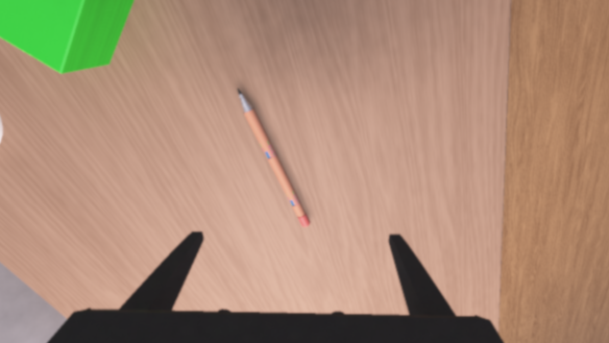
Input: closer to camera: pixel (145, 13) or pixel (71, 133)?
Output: Pixel (145, 13) sits closer.
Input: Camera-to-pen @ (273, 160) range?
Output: 9.0 in, roughly.
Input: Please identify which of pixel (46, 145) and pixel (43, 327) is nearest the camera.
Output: Pixel (46, 145) is closest.
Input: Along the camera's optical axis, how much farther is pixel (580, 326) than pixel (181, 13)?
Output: 50.4 in.
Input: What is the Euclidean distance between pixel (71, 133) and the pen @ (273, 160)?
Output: Estimated: 6.6 in.
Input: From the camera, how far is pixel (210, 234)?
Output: Looks like 11.0 in.
